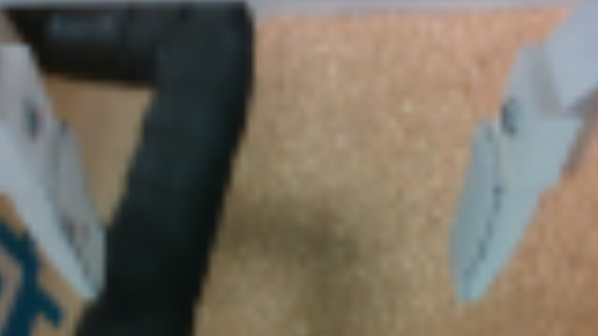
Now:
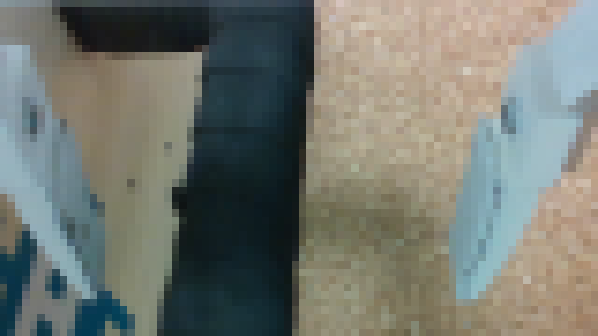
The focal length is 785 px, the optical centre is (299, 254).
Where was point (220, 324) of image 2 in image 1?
out of view
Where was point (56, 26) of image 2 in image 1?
[17, 48]
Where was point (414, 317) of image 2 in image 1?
[327, 331]
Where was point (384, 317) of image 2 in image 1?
[299, 328]
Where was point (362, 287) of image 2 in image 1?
[283, 296]
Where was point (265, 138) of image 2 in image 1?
[181, 194]
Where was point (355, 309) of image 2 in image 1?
[271, 319]
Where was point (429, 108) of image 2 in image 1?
[369, 134]
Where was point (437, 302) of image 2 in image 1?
[346, 318]
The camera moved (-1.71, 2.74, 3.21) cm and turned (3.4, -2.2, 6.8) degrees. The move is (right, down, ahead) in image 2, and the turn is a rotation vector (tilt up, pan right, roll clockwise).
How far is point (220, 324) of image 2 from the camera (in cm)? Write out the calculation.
In image 1: out of view, so can't triangulate
Depth by eye ~ 16.1 cm
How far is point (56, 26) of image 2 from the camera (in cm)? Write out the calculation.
In image 1: (17, 48)
Lens distortion: small
With the camera's turn undone = (17, 48) rotated by (-3.4, 2.2, -6.8) degrees = (35, 131)
Disparity in y = 131 - 26 = 105 px
Pixels from centre = 131 - 254 = -123 px
Depth = (focal length * move down - pixels from centre * move ahead) / disparity = (785 * 2.74 - (-123) * 3.21) / 105 = (2150.9 - (-394.83)) / 105 = 2545.73 / 105 = 24.2 cm
